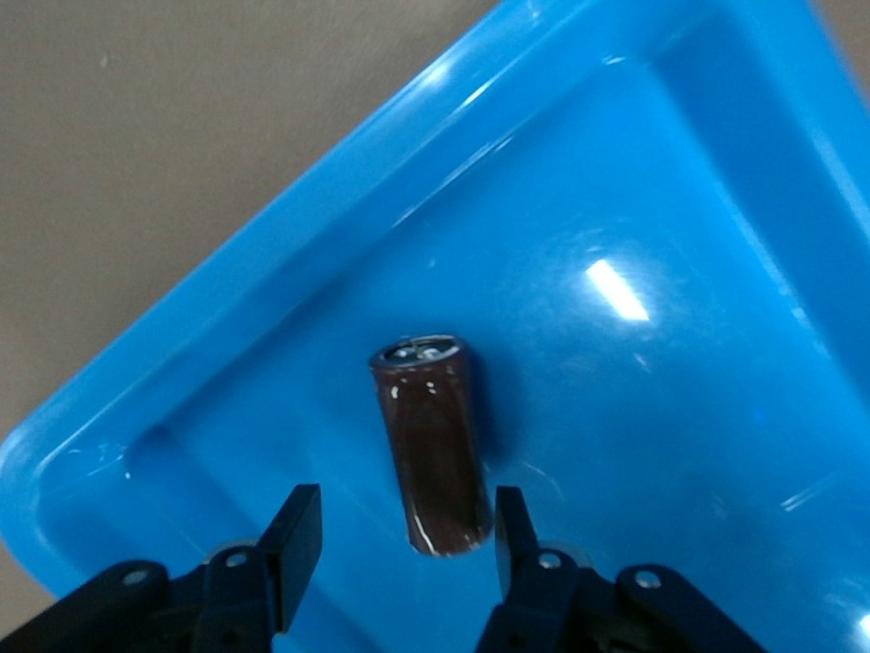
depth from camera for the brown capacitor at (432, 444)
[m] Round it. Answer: 0.15 metres.
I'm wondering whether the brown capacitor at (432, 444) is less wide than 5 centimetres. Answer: Yes.
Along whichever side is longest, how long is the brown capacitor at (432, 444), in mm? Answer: 65 millimetres.
